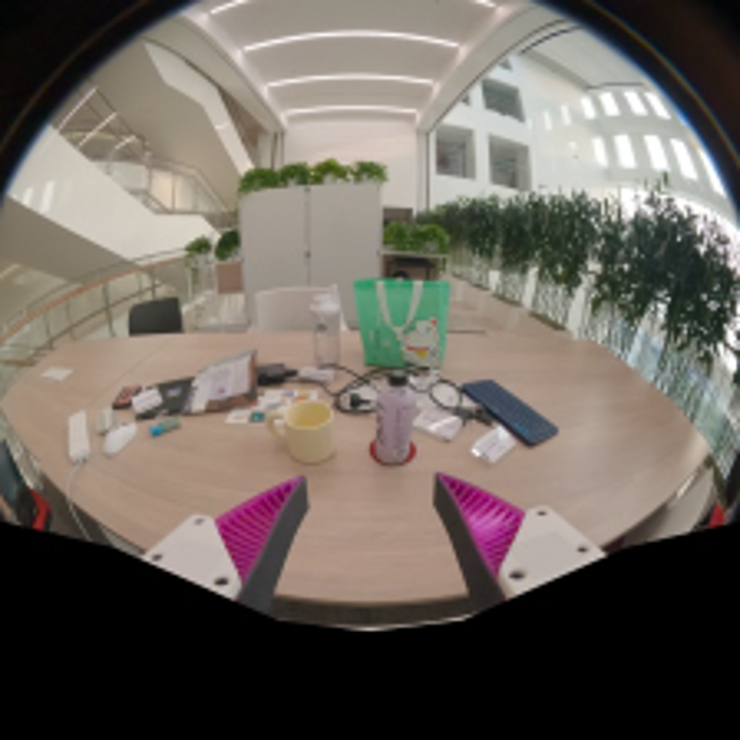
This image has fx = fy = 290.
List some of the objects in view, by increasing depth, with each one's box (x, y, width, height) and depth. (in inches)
1. purple bottle: [373, 370, 43, 96]; 18.2 in
2. yellow mug: [264, 400, 70, 62]; 21.9 in
3. dark blue keyboard: [462, 380, 96, 66]; 23.0 in
4. clear plastic bottle: [311, 294, 29, 73]; 30.6 in
5. white power strip: [297, 367, 37, 16]; 31.6 in
6. green tote bag: [353, 278, 96, 89]; 32.0 in
7. black chair: [129, 297, 56, 40]; 57.2 in
8. green plant: [238, 168, 43, 27]; 99.6 in
9. green plant: [278, 162, 33, 23]; 102.4 in
10. green plant: [311, 159, 39, 26]; 103.6 in
11. green plant: [350, 162, 37, 23]; 105.9 in
12. green plant: [185, 235, 26, 26]; 109.3 in
13. green plant: [215, 231, 26, 30]; 115.8 in
14. green plant: [383, 221, 30, 30]; 117.0 in
15. green plant: [410, 225, 39, 29]; 117.9 in

